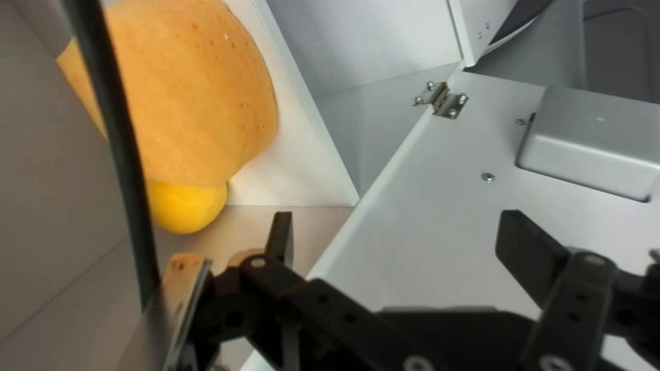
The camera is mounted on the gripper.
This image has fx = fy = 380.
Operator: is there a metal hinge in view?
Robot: Yes, there is
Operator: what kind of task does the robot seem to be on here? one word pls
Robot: Manipulation
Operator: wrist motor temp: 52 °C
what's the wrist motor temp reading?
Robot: 52 °C
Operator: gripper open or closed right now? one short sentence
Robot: The gripper is open.
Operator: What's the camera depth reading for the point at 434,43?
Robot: Roughly 0.415 m.
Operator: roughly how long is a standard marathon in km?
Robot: About 42 km
